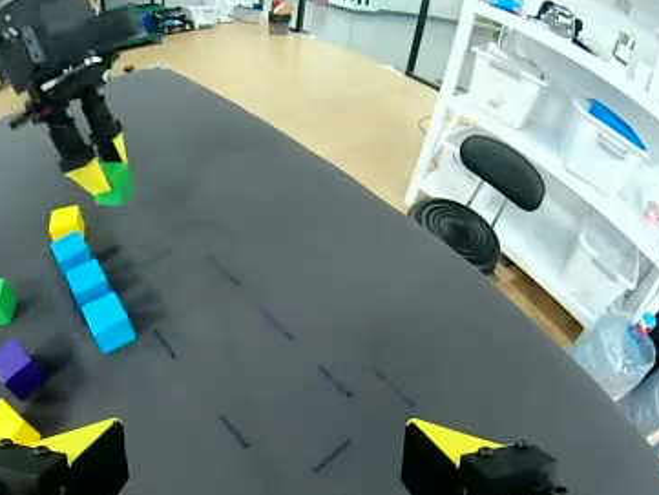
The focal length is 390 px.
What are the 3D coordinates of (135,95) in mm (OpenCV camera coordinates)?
(-329, -279, 584)

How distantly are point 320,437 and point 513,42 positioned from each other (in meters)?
1.81

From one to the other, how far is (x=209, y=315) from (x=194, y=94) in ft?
1.54

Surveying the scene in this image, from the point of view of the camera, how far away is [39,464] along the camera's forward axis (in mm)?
52

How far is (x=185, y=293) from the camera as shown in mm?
311

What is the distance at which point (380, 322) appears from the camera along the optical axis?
0.33m

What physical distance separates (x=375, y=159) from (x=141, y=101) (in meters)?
1.58

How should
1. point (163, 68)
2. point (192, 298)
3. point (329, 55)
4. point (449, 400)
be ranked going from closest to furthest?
point (449, 400)
point (192, 298)
point (163, 68)
point (329, 55)

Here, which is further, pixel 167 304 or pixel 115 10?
pixel 167 304

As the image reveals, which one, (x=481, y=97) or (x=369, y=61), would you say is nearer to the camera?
(x=481, y=97)

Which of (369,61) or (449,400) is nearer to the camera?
(449,400)

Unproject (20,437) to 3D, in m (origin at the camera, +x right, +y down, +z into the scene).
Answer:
(-0.198, 0.120, 0.168)

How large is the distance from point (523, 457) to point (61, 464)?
0.10 m

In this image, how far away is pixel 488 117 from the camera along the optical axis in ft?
4.29

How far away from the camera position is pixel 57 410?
0.689ft

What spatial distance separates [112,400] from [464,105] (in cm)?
147.1

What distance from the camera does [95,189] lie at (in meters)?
0.29

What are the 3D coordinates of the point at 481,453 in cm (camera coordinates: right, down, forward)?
(3.6, 4.5, 7.4)

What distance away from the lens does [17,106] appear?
2.08m

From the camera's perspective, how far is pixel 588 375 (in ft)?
1.08

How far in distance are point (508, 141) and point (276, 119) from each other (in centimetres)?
136.9

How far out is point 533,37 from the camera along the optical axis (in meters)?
1.05

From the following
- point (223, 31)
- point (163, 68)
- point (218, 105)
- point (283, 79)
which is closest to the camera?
point (218, 105)
